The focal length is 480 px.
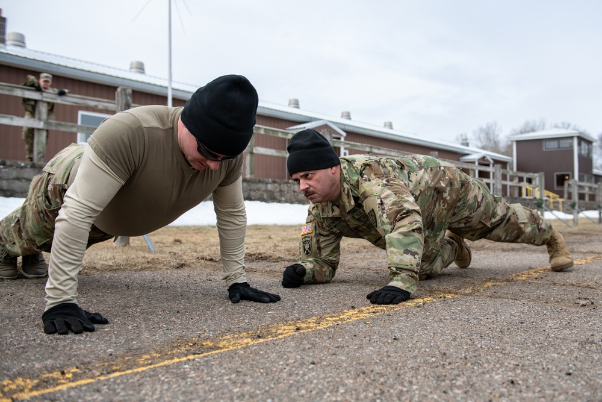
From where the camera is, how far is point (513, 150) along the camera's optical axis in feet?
99.9

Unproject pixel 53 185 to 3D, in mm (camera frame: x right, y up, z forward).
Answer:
(-1431, 90, 2789)

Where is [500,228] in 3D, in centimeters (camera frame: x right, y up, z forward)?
(161, -22, 390)

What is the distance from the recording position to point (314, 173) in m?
3.11

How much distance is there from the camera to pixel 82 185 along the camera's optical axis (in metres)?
2.06

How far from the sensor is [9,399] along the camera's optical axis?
1.34 meters

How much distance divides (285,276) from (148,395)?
1899mm

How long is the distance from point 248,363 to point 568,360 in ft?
3.70

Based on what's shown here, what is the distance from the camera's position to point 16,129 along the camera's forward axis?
36.0 feet

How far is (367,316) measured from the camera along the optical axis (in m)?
2.41

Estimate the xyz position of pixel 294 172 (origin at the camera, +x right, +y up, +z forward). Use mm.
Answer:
(-41, 188, 3139)

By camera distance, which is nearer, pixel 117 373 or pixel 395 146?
pixel 117 373

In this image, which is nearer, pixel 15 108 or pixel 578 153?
pixel 15 108

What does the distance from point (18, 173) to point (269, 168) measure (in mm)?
9174

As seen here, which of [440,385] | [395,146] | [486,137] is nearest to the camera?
[440,385]

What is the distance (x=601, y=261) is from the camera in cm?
491

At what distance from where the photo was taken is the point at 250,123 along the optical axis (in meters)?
2.29

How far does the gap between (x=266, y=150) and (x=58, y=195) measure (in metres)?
7.45

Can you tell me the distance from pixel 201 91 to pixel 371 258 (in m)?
3.45

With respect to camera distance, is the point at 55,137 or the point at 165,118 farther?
the point at 55,137

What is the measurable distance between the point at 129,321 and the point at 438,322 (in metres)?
1.46

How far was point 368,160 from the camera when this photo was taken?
3.25m

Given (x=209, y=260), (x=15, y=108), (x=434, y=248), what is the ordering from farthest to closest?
(x=15, y=108) → (x=209, y=260) → (x=434, y=248)
